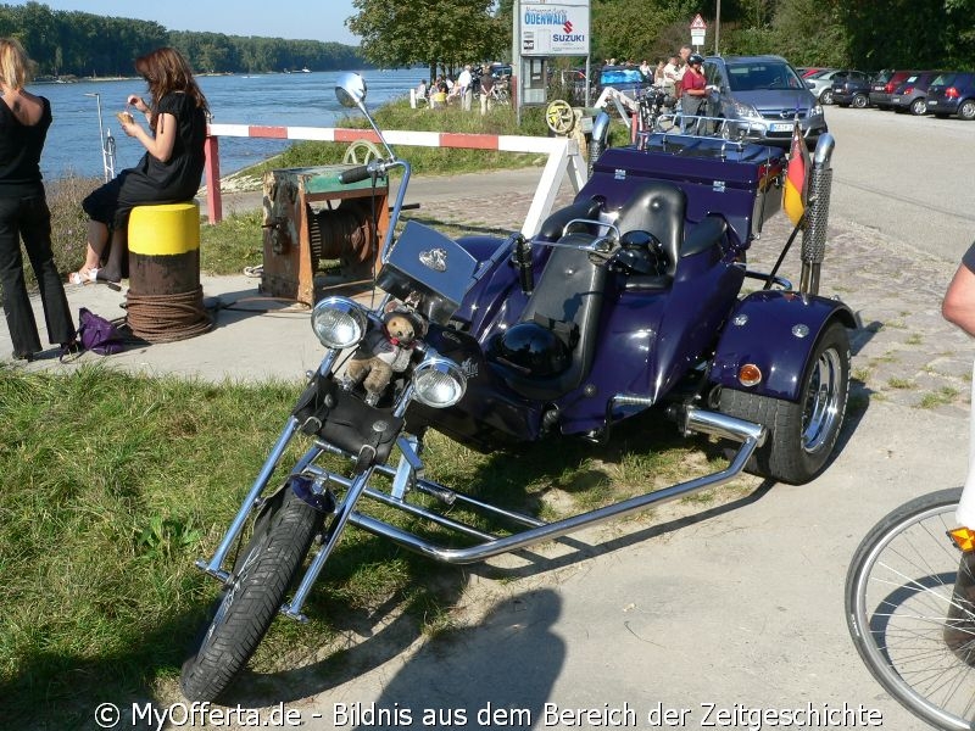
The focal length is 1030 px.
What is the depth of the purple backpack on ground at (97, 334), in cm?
646.5
